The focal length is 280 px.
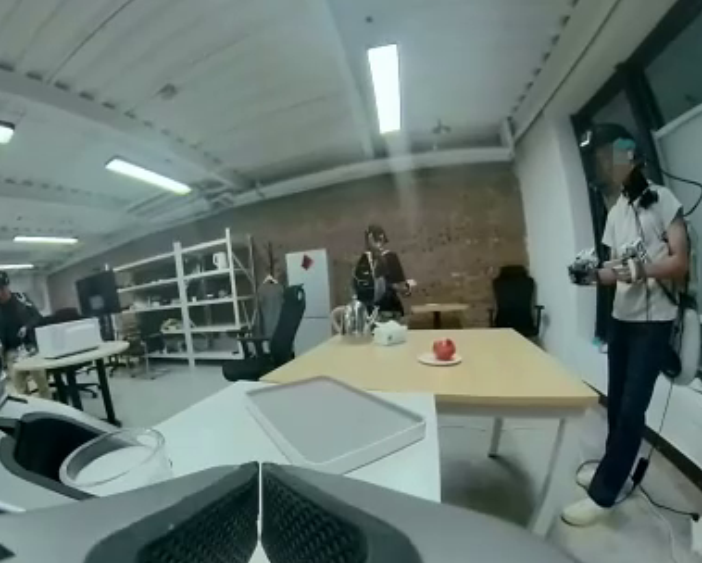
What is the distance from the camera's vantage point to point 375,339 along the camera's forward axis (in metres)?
1.42

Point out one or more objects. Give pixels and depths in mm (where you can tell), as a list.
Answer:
- person (634,328)
- wooden table (467,365): 972 mm

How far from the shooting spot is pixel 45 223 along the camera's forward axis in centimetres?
313.1

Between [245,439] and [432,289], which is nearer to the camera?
[245,439]

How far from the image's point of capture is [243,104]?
2.41 m

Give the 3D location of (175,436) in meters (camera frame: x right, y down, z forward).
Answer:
(-0.363, 0.331, 0.458)

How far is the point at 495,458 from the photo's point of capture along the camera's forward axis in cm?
150.2

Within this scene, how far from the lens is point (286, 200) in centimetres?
417.0

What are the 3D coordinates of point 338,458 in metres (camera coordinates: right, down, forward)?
(-0.007, 0.266, 0.381)

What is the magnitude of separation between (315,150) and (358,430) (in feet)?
12.67

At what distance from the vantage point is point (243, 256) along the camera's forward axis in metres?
4.25

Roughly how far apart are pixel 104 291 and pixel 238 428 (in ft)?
14.34

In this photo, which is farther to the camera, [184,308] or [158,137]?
[184,308]

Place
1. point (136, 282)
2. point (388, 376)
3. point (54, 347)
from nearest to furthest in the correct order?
point (388, 376), point (54, 347), point (136, 282)

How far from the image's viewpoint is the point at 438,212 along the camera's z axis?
386.9cm

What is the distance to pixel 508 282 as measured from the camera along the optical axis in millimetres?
3520

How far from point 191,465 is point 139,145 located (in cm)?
345.5

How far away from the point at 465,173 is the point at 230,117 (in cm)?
296.4
